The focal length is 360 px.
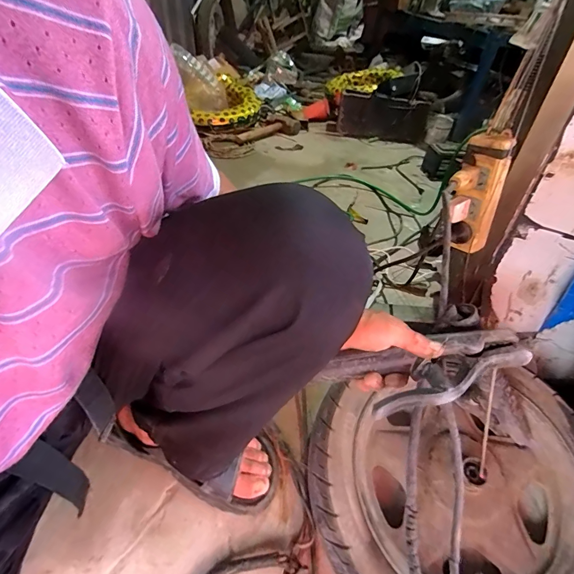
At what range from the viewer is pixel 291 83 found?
2002 millimetres

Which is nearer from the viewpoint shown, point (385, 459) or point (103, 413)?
point (103, 413)

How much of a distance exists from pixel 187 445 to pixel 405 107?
1496 millimetres

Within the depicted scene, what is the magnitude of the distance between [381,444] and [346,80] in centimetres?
182.3

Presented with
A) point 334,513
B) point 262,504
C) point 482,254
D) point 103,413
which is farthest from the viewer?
point 482,254

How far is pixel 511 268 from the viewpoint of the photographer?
648 mm

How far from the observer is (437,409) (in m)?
0.565

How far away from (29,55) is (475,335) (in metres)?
0.454

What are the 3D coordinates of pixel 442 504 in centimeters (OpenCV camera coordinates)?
(21.3, 29.8, 48.7)

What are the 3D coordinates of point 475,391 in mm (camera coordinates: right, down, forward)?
(290, 160, 548)

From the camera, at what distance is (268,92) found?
6.232ft

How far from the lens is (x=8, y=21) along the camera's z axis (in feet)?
0.517

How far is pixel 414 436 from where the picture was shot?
0.450 m

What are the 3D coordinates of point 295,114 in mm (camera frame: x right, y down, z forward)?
(36, -768, 1586)

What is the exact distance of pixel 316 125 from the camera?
161.2 centimetres

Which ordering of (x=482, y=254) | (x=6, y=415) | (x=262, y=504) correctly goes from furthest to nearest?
(x=482, y=254) → (x=262, y=504) → (x=6, y=415)

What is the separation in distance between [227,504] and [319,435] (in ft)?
0.513

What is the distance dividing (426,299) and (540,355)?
0.759 ft

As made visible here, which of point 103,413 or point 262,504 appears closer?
point 103,413

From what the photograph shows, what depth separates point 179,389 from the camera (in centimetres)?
29.9

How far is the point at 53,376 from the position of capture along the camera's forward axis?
0.235m

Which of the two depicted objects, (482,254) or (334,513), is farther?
(482,254)

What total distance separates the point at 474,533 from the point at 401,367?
10.58 inches
